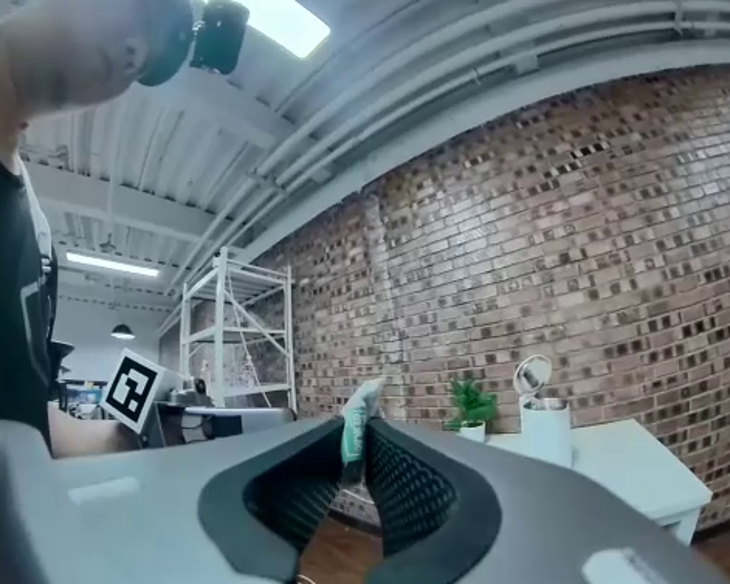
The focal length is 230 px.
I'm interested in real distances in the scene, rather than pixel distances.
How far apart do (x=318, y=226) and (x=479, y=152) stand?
1.288m

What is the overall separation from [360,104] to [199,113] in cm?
110.2

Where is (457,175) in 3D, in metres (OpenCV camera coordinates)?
(0.522, -0.657, 1.209)

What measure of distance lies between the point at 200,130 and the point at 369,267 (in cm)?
186.3

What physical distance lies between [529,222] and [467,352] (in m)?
0.673

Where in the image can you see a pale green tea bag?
[355, 419]

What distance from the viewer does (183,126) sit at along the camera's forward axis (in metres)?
1.424

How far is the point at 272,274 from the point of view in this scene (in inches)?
81.94

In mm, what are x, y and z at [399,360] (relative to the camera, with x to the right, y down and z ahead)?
(188, 371, 1237)

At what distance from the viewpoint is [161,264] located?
357.7 centimetres

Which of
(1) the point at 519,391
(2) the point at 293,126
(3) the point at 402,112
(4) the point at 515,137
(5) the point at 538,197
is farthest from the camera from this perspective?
(2) the point at 293,126

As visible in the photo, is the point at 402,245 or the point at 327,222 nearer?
the point at 402,245

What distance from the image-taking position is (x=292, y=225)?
85.05 inches

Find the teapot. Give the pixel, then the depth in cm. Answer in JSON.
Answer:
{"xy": [540, 422], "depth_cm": 50.1}

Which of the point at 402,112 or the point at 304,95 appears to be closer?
the point at 402,112

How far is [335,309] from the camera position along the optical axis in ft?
5.255

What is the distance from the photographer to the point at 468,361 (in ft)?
3.329

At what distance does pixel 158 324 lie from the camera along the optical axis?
181.68 inches

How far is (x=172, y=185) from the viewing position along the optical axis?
200.5 cm
